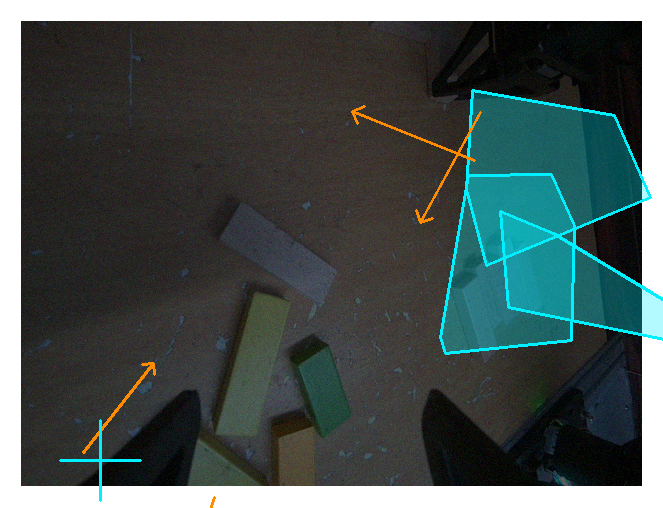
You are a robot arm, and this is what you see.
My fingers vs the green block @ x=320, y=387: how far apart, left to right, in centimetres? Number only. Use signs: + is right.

1.3

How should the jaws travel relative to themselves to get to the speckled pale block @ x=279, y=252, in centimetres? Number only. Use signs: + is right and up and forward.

(-1.8, 0.4, 10.8)

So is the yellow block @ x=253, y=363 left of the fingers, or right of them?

left

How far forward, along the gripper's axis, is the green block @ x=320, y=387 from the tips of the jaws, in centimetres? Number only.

7.4

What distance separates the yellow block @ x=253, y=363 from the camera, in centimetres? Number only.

17.9

